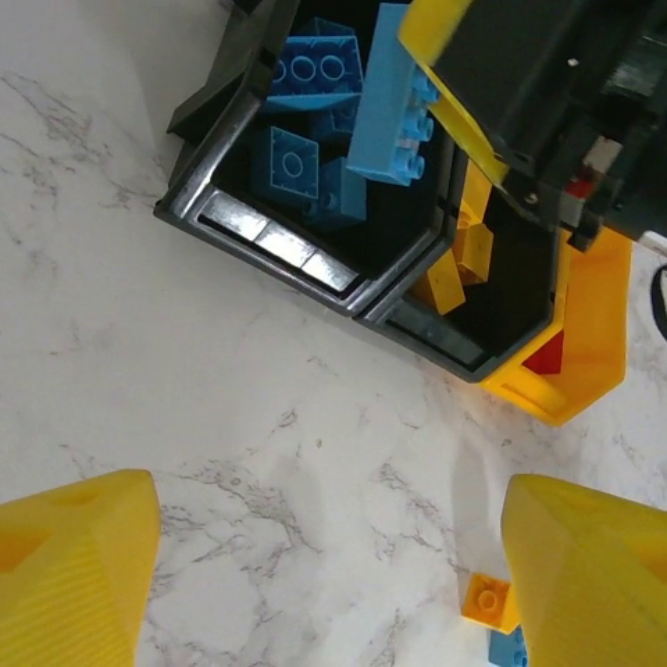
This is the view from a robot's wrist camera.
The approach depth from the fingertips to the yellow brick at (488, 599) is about 18 cm.
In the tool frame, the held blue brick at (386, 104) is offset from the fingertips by 2 cm to the right, 4 cm up and 16 cm forward.
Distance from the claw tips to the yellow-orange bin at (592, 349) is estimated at 40 cm.
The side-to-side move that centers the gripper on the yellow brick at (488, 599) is 11 cm to the right.
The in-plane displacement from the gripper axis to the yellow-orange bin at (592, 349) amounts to 21 cm to the right and 16 cm down.
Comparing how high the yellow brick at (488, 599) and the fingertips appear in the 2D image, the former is lower.
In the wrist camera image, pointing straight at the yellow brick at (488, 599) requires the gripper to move down.
